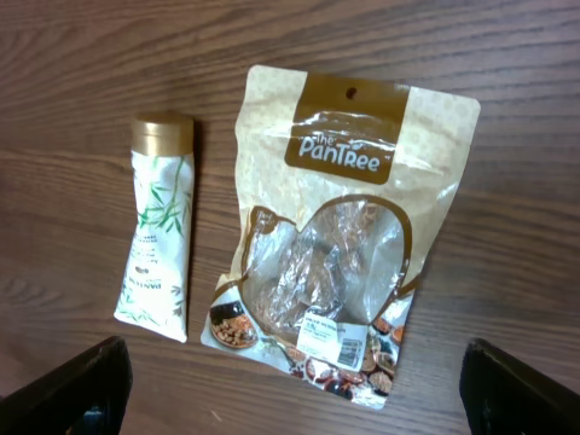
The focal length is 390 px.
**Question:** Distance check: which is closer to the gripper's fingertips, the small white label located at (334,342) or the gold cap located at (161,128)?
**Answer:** the small white label

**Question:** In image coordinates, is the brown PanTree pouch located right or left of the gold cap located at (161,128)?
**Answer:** right

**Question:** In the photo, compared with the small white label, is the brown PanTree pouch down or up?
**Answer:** up

